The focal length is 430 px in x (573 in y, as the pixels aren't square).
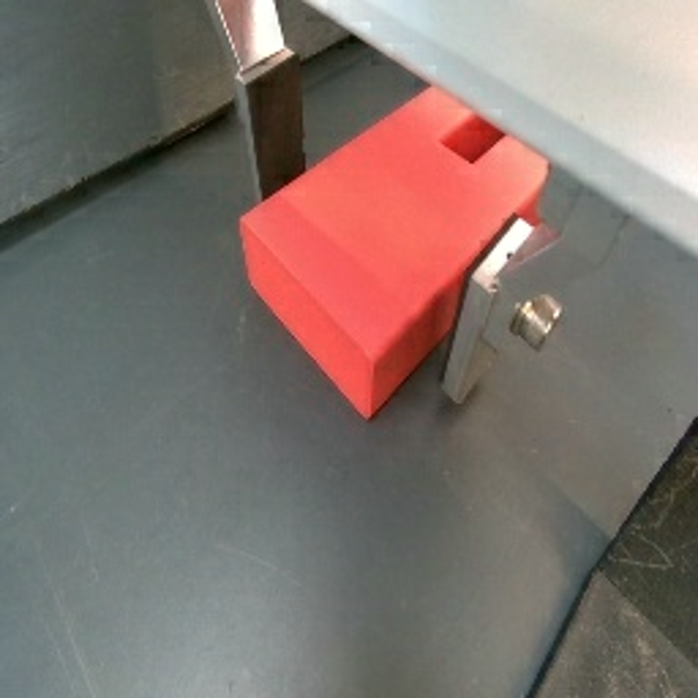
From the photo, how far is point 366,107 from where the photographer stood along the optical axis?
22.2 cm

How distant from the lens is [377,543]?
0.114 meters

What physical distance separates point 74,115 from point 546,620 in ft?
0.712

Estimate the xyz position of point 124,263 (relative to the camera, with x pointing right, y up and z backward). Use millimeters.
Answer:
(-86, 25, -167)

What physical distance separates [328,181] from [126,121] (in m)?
0.102

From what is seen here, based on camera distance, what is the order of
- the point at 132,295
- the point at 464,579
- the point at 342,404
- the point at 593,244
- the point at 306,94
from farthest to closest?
the point at 306,94 > the point at 132,295 > the point at 342,404 > the point at 464,579 > the point at 593,244

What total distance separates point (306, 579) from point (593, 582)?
0.231ft

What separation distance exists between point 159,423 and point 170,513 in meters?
0.024

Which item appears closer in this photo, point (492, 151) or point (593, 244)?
point (593, 244)

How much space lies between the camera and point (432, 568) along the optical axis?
11.1 centimetres

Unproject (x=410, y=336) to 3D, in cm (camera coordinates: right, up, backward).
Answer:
(2.0, 0.3, -12.4)

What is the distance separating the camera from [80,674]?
0.100 metres

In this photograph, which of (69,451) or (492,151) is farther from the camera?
(492,151)

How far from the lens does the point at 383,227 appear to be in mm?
139

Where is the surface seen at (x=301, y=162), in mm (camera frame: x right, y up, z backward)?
(-16, 57, -172)

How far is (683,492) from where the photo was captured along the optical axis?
9.4cm

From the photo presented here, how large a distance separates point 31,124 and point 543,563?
8.57 inches

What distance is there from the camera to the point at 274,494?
121mm

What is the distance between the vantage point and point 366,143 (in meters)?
0.162

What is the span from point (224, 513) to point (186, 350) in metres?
0.049

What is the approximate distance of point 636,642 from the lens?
9.6 centimetres

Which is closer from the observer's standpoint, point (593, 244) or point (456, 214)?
point (593, 244)

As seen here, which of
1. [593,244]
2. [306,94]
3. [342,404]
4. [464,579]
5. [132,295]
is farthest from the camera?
[306,94]
